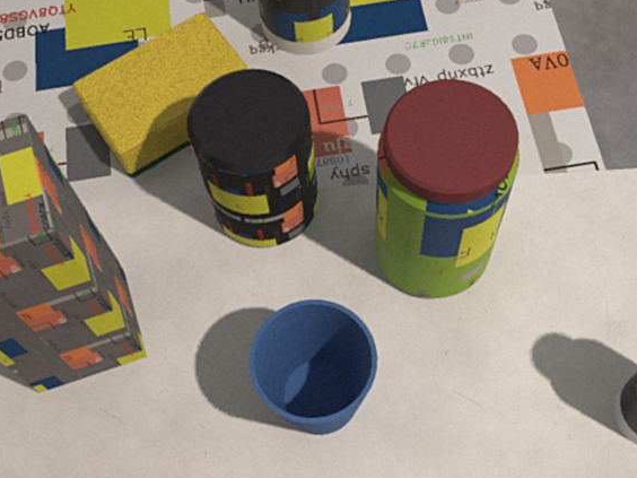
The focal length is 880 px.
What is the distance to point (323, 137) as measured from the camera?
64.1 cm

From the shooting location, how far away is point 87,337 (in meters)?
0.517

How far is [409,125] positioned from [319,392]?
0.186 meters

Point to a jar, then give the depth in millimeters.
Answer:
(443, 185), 453 millimeters

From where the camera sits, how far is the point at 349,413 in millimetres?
482

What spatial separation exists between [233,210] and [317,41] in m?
0.174

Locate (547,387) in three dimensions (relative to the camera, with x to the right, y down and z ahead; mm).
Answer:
(144, 93, 555)

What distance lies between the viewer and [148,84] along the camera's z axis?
623 millimetres

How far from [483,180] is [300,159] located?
0.122m

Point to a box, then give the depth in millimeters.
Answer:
(10, 253), 408 millimeters

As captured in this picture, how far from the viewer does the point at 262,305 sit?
23.13 inches

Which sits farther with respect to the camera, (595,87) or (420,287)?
(595,87)

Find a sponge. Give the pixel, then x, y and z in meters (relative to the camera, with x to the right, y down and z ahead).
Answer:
(155, 92), at (-0.115, -0.103, 0.620)

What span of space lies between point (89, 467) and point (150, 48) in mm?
295

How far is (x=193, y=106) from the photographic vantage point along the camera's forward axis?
52.7 cm

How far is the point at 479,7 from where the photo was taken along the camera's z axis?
0.685 m

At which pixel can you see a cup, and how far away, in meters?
[313,364], 0.564 meters

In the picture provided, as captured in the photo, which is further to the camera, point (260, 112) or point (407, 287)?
point (407, 287)

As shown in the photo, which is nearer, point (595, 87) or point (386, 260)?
point (386, 260)

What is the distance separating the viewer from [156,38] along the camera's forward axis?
640 millimetres

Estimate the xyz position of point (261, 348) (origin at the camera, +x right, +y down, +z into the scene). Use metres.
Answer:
(-0.033, 0.063, 0.504)
